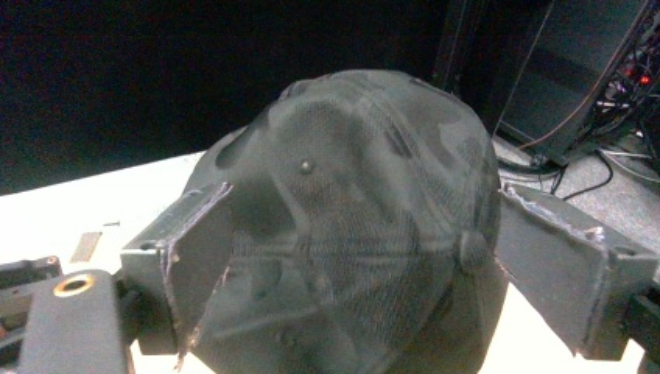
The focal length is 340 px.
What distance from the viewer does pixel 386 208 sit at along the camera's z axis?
0.406 ft

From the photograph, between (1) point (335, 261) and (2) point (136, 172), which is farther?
(2) point (136, 172)

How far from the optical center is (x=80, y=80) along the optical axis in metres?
0.90

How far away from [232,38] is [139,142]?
0.45 m

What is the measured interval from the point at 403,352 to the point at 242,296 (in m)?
0.07

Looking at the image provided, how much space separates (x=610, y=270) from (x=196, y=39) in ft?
3.58

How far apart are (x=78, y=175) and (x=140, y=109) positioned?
0.30m

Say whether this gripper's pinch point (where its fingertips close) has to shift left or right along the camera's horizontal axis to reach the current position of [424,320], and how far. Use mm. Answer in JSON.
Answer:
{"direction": "right", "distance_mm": 25}

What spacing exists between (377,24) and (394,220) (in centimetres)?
121.5

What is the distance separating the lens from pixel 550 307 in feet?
0.25

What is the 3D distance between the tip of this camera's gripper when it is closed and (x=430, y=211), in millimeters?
29

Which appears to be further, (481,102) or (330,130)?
(481,102)

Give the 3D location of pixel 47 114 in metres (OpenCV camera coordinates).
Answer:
(-0.768, -0.196, 0.914)

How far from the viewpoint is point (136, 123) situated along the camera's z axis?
104.5 cm

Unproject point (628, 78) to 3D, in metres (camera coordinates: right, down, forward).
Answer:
(1.327, -0.479, 1.494)

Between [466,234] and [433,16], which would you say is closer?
[466,234]

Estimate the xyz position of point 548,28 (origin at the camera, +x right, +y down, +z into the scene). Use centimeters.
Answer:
(77.4, -55.6, 118.4)

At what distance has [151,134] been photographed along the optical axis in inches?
43.00

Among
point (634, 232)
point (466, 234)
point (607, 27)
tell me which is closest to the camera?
point (466, 234)

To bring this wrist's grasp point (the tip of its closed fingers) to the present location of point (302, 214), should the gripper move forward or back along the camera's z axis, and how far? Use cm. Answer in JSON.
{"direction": "forward", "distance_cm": 2.5}

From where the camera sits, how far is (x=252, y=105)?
1177 millimetres

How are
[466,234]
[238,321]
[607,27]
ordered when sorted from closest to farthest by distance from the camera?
[466,234]
[238,321]
[607,27]

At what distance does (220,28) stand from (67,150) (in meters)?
0.58

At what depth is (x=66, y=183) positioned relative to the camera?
1061 mm

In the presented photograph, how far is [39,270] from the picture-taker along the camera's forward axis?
252 millimetres

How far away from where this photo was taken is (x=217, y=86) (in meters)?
1.08

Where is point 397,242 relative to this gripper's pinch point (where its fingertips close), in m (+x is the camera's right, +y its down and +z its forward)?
(0.015, 0.013, 0.006)
